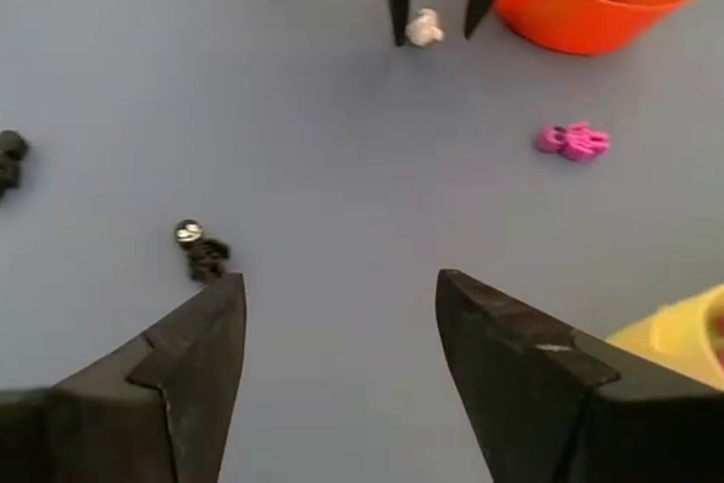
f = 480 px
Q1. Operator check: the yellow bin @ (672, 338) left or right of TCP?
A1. right

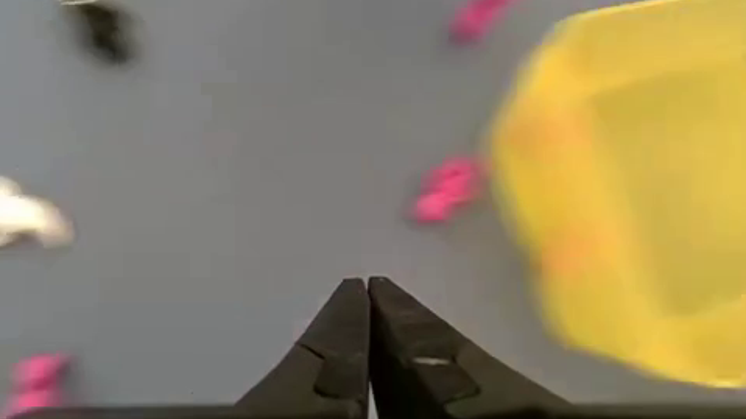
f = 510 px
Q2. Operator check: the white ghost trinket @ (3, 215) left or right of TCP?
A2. left

